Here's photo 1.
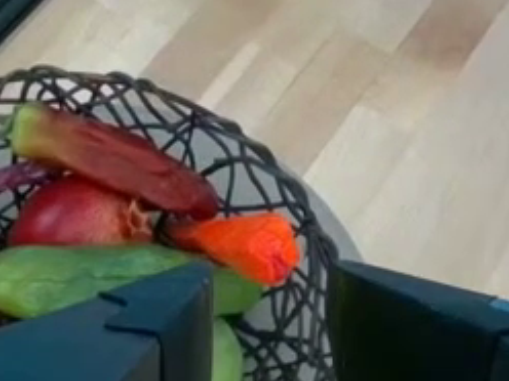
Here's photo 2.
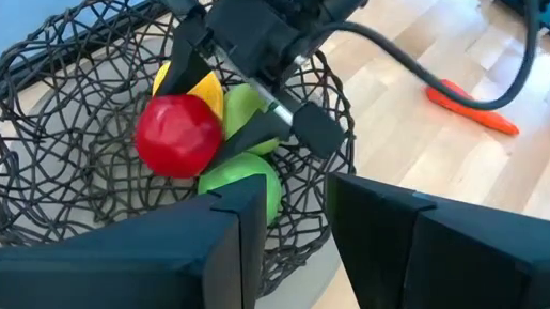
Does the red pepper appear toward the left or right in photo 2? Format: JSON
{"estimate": "left"}
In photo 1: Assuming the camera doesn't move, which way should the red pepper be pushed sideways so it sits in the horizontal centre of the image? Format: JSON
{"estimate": "right"}
